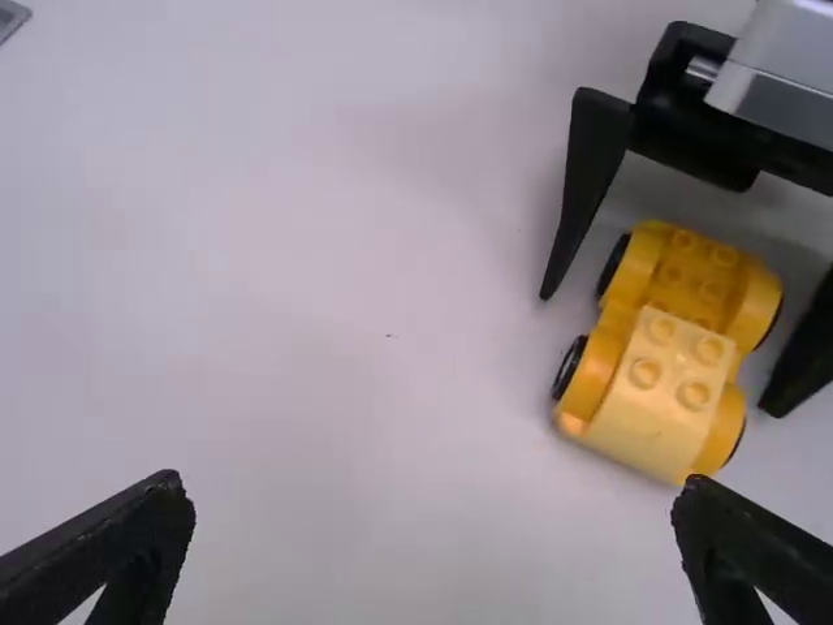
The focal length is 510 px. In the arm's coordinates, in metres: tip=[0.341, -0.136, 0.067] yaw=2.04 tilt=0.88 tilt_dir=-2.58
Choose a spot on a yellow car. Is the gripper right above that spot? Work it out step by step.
Yellow car: at (646, 393)
Going straight down, the gripper lands at: (462, 521)
Gap right in the picture ≈ 0.062 m
Gap up in the picture ≈ 0.036 m
Picture right, in the arm's axes = (cos(yaw), sin(yaw)) = (cos(2.04), sin(2.04)) = (-0.452, 0.892)
Picture up, in the arm's axes = (-sin(yaw), cos(yaw)) = (-0.892, -0.452)
Move = gap right · picture right + gap up · picture up = 0.062 · (-0.452, 0.892) + 0.036 · (-0.892, -0.452) = (-0.060, 0.039) m
Goal = tip + move = (0.341, -0.136) + (-0.060, 0.039) = (0.281, -0.097) m
Distance to move = √((-0.060)² + 0.039²) = 0.072 m
Lined up (within 0.02 m)? 0.072 ≥ 0.02, so no
